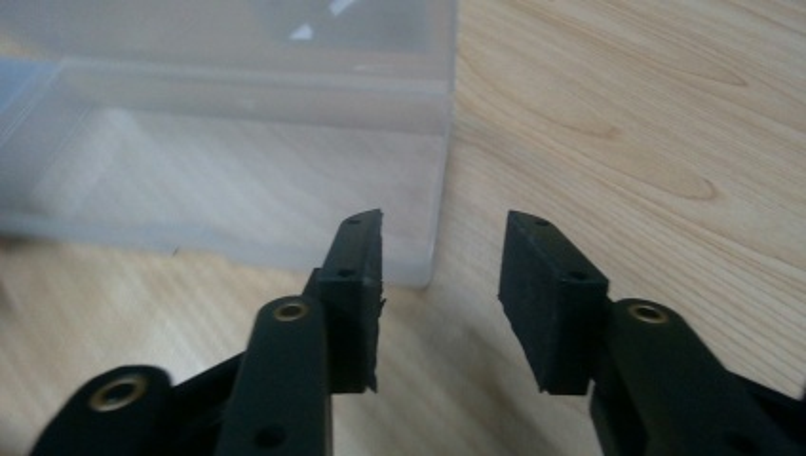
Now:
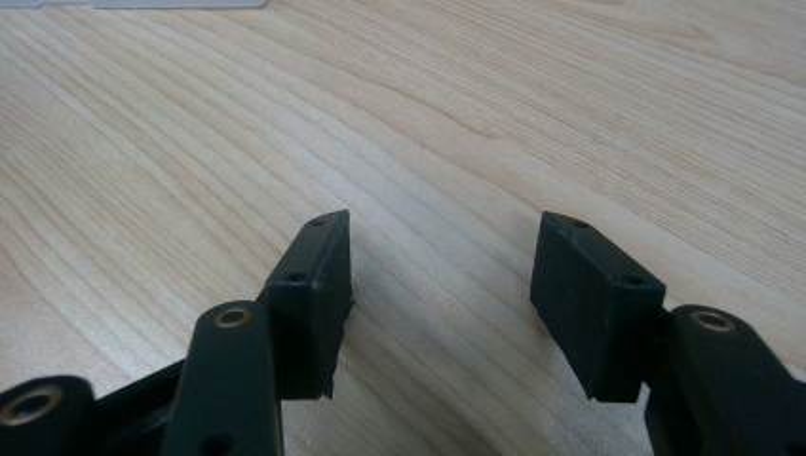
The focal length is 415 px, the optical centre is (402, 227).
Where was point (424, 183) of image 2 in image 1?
out of view
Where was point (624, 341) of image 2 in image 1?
on the gripper
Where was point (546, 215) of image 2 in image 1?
on the gripper
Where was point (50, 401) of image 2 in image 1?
on the gripper
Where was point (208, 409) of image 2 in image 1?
on the gripper
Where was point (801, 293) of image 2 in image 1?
out of view
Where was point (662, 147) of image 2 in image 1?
out of view
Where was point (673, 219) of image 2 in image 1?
out of view
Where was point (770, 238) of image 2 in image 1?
out of view
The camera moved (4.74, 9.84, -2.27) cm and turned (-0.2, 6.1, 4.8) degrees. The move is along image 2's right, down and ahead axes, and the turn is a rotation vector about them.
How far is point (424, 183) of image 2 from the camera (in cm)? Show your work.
Same point in image 1: out of view, so can't triangulate
Estimated depth ≈ 12.5 cm
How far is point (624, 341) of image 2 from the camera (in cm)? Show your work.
Same point in image 1: it moves with the camera, so can't triangulate
Estimated depth ≈ 6.8 cm
